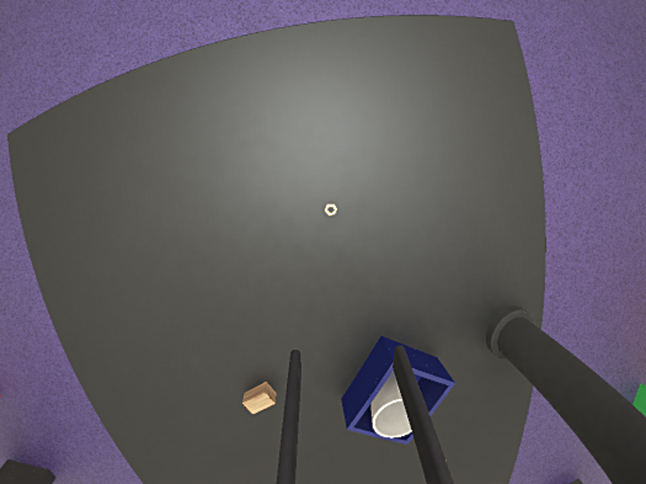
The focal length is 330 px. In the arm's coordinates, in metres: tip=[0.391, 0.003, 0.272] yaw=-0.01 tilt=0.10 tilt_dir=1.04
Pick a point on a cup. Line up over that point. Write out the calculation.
Cup: pixel (391, 414)
Where the gripper would land: (314, 230)
Gap right in the image: about 0.103 m
Gap up in the image: about -0.265 m
Image right, in the arm's axes = (cos(yaw), sin(yaw)) = (cos(-0.01), sin(-0.01)) = (1.000, -0.010)
Image up, in the arm's axes = (-sin(yaw), cos(yaw)) = (0.010, 1.000)
Move = gap right * image right + gap up * image up = 0.103 * (1.000, -0.010) + (-0.265) * (0.010, 1.000) = (0.100, -0.266) m
New position = tip + move = (0.391, 0.003) + (0.100, -0.266) = (0.491, -0.263) m
Length of the move = sqrt(0.100^2 + (-0.266)^2) = 0.284 m
Lined up to begin with (within 0.02 m)? 0.284 >= 0.02, so no
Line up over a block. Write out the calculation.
Block: pixel (259, 398)
Where the gripper would land: (314, 230)
Gap right in the image: about -0.091 m
Gap up in the image: about -0.237 m
Image right, in the arm's axes = (cos(yaw), sin(yaw)) = (cos(-0.01), sin(-0.01)) = (1.000, -0.010)
Image up, in the arm's axes = (-sin(yaw), cos(yaw)) = (0.010, 1.000)
Move = gap right * image right + gap up * image up = -0.091 * (1.000, -0.010) + (-0.237) * (0.010, 1.000) = (-0.093, -0.236) m
New position = tip + move = (0.391, 0.003) + (-0.093, -0.236) = (0.298, -0.233) m
Length of the move = sqrt((-0.093)^2 + (-0.236)^2) = 0.254 m
Lined up to begin with (within 0.02 m)? 0.254 >= 0.02, so no
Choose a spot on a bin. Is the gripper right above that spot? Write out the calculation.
Bin: pixel (378, 375)
Where the gripper would land: (314, 230)
Gap right in the image: about 0.076 m
Gap up in the image: about -0.184 m
Image right, in the arm's axes = (cos(yaw), sin(yaw)) = (cos(-0.01), sin(-0.01)) = (1.000, -0.010)
Image up, in the arm's axes = (-sin(yaw), cos(yaw)) = (0.010, 1.000)
Move = gap right * image right + gap up * image up = 0.076 * (1.000, -0.010) + (-0.184) * (0.010, 1.000) = (0.074, -0.185) m
New position = tip + move = (0.391, 0.003) + (0.074, -0.185) = (0.465, -0.182) m
Length of the move = sqrt(0.074^2 + (-0.185)^2) = 0.199 m
Lined up (within 0.02 m)? 0.199 >= 0.02, so no
